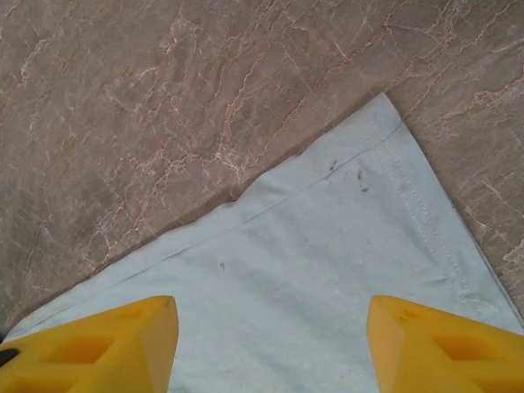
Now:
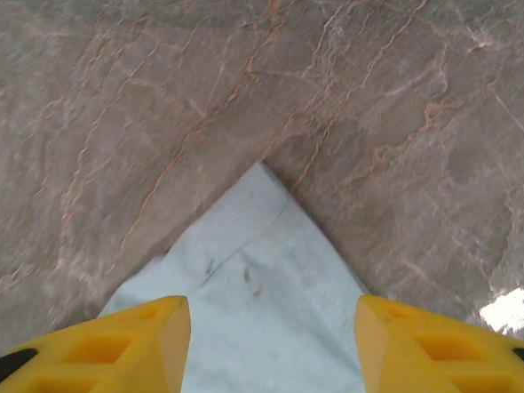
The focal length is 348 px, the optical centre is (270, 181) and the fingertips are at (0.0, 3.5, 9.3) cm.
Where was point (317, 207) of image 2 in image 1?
[421, 133]
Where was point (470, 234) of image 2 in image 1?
out of view
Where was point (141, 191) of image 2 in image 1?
[287, 108]
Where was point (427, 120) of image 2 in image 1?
out of view
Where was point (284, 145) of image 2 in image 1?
[403, 83]
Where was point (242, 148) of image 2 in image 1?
[369, 83]
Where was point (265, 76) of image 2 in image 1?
[397, 30]
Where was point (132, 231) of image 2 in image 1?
[275, 137]
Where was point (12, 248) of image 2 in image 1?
[185, 141]
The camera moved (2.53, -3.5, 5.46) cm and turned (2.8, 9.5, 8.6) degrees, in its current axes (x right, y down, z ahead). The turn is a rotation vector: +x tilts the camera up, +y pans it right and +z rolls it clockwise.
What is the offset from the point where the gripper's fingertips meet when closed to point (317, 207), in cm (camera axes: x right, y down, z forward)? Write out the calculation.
Same point in image 1: (421, 133)
Lens distortion: small
Corrected for the turn = (421, 133) rotated by (-2.8, -9.5, -8.6) degrees = (349, 136)
Shift in y = 136 - 207 = -71 px
Pixels from centre = 136 - 181 = -45 px
Depth = (focal length * move down - pixels from centre * move ahead) / shift = (348 * (-3.5) - (-45) * 5.46) / (-71) = (-1218 - (-245.7)) / (-71) = -972.3 / (-71) = 13.7 cm
Right of the camera = (x - centre x) * depth / focal length = (317 - 270) * 13.7 / 348 = 1.9 cm
Down from the camera = (y - centre y) * depth / focal length = (207 - 181) * 13.7 / 348 = 1.0 cm
From the fingertips = (right, down, depth) - fingertips = (1.9, 1.0, 13.7) - (0.0, 3.5, 9.3) = (1.9, -2.5, 4.4) cm
Would the fingertips close on that exact spot? no
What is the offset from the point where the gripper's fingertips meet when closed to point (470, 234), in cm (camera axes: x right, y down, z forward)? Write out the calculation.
Same point in image 1: out of view, so can't triangulate
Depth ~ 12.7 cm
Right of the camera = (x - centre x) * depth / focal length = (470 - 270) * 12.7 / 348 = 7.3 cm
Down from the camera = (y - centre y) * depth / focal length = (234 - 181) * 12.7 / 348 = 1.9 cm
From the fingertips = (right, down, depth) - fingertips = (7.3, 1.9, 12.7) - (0.0, 3.5, 9.3) = (7.3, -1.6, 3.4) cm
Would the fingertips close on that exact spot? no
